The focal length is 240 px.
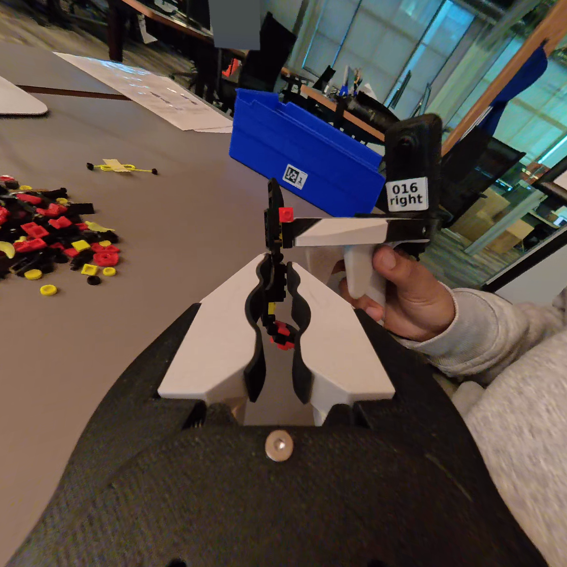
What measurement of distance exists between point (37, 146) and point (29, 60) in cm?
27.8

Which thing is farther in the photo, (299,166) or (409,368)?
(299,166)

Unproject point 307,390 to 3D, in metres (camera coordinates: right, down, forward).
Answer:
(0.008, 0.034, 0.076)

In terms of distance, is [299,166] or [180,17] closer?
[299,166]

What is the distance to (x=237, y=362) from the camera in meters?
0.072

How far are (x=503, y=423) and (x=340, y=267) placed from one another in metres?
0.156

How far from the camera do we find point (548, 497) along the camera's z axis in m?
0.131

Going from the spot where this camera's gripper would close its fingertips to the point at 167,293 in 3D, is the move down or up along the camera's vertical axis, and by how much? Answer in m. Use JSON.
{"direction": "down", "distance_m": 0.023}

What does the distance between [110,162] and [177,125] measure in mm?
221

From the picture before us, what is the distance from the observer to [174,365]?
71mm

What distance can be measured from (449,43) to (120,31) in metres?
6.037

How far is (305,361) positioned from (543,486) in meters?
0.178

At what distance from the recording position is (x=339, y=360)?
0.073 meters

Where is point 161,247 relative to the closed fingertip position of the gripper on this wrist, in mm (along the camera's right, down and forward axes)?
(-119, -20, 78)

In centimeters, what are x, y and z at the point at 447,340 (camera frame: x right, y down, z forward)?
(15.2, 5.3, 22.0)

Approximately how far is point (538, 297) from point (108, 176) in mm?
947

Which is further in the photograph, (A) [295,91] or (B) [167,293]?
(A) [295,91]

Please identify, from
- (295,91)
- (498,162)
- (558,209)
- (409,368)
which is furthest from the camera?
(295,91)

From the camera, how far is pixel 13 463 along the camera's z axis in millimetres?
108

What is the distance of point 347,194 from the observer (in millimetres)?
422

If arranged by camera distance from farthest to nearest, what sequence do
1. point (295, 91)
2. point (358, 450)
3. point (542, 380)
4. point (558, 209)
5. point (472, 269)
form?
point (295, 91)
point (558, 209)
point (472, 269)
point (542, 380)
point (358, 450)

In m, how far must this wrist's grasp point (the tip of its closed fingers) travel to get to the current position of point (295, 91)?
5.129

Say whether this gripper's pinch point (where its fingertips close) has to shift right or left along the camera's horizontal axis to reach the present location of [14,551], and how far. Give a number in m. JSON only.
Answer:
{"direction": "left", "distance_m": 0.106}

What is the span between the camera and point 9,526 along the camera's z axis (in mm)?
97

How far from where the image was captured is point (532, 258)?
1.898 feet

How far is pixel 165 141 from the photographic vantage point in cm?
38.4

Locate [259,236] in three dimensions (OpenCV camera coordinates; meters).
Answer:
(-0.031, -0.061, 0.312)
